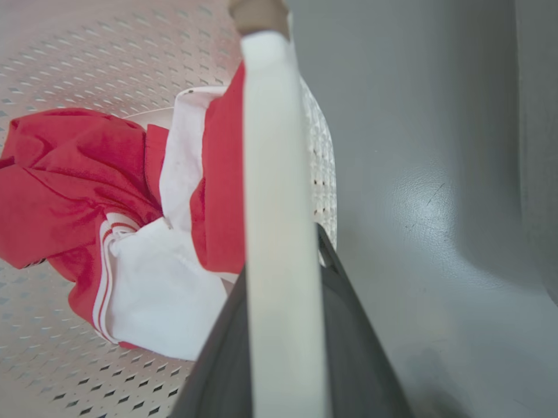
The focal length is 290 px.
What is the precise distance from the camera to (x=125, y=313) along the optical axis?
0.189 m

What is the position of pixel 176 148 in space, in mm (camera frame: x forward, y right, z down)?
(175, -63, -38)

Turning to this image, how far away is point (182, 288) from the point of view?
0.584ft

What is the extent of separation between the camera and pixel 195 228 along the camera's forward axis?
16.2 centimetres

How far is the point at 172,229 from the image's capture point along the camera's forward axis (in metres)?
0.173

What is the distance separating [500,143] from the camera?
228 mm

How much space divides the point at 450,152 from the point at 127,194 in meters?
0.248

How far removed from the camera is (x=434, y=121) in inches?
9.16

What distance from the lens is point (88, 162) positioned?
0.586ft

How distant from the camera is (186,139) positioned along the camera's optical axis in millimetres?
175

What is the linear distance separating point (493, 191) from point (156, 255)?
260 mm

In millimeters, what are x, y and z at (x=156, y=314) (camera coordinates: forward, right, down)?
(187, -81, 69)

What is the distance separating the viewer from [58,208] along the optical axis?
180 millimetres

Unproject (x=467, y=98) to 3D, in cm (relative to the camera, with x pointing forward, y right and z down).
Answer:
(22.8, 15.5, -9.1)
